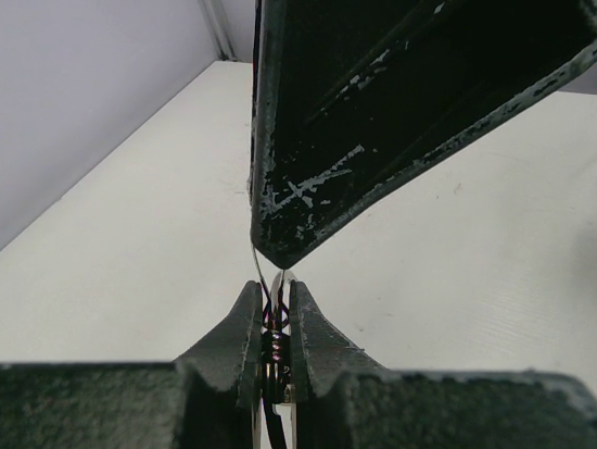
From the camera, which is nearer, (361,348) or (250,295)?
(250,295)

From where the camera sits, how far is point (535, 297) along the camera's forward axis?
1.230ft

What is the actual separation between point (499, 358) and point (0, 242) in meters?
0.655

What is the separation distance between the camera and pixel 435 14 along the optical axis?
0.277ft

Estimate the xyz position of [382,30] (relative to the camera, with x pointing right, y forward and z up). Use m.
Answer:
(0.016, 0.085, 0.038)

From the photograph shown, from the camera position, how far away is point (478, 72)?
3.51 inches

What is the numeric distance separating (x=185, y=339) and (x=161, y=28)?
1.907 feet

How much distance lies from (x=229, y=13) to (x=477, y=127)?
85.3 cm

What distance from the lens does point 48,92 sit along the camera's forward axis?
2.022 ft

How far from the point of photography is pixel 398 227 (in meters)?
0.460

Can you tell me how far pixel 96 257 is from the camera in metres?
0.533

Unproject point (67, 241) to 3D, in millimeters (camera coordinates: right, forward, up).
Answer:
(-315, 566, -24)

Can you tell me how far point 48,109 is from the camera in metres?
0.621

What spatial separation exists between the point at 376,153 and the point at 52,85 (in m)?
0.673

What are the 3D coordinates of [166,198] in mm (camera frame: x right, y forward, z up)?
(-182, 582, 36)

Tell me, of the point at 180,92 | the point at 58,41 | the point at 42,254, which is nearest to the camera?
the point at 42,254

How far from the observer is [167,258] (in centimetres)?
50.4

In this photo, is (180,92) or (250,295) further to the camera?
(180,92)

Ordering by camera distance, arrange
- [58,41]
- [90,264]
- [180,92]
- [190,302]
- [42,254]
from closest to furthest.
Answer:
[190,302]
[90,264]
[42,254]
[58,41]
[180,92]

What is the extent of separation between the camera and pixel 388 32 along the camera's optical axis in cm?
8.5

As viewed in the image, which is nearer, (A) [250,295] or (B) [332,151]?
(B) [332,151]

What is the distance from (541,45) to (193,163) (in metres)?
0.578

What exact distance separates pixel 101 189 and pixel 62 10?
26.2 centimetres
